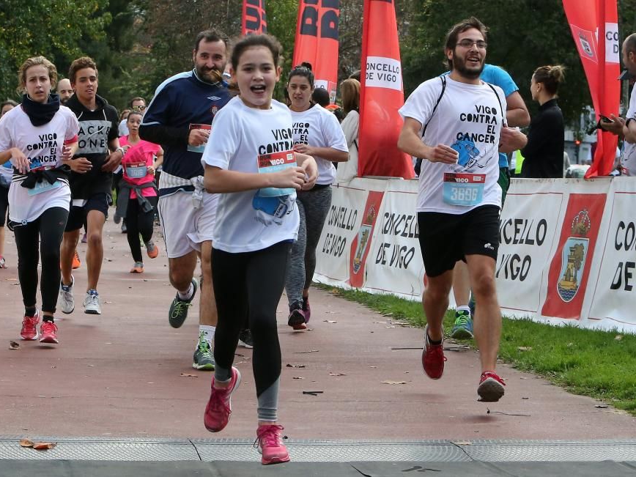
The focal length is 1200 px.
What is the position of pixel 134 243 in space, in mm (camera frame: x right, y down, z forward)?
(-2364, 66, 15381)

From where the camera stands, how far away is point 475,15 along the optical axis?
43495 mm

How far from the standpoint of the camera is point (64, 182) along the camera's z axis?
9.26 meters

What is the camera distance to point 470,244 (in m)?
7.03

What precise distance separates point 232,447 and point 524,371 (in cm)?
314

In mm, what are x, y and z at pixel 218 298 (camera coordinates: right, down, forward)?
(-476, 288, 5728)

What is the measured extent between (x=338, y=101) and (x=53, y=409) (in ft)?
70.0

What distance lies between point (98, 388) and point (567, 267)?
4.59 m

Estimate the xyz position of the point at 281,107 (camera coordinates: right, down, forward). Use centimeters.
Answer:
(-18, -64, 581)

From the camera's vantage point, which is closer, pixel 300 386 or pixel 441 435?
pixel 441 435

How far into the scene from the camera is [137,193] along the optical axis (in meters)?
15.3

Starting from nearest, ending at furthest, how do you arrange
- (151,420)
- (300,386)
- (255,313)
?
(255,313)
(151,420)
(300,386)

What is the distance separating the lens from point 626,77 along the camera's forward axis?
11.8 meters

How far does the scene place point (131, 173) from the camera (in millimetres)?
15910

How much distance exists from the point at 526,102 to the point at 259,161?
1484 inches

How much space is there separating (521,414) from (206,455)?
2.07 metres

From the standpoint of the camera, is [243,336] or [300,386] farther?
[243,336]

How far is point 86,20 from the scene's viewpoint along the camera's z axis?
4195 centimetres

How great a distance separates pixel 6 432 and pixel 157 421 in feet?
2.76

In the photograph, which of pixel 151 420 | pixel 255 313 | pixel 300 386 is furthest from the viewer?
pixel 300 386

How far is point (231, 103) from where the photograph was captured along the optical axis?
567cm

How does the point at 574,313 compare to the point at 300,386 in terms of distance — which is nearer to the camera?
the point at 300,386

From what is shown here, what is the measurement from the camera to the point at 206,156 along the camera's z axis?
5552 millimetres
